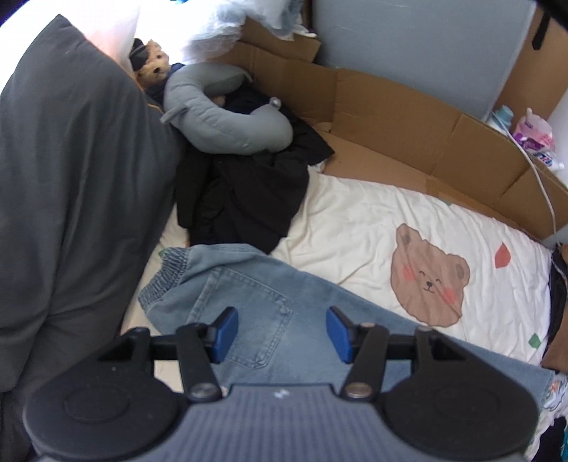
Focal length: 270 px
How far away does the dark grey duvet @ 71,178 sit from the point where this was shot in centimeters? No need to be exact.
31 cm
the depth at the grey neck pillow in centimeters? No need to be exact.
44 cm
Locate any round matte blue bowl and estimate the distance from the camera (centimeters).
not in the image
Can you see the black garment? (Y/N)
Y
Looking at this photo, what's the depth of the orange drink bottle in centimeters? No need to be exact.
can't see any orange drink bottle
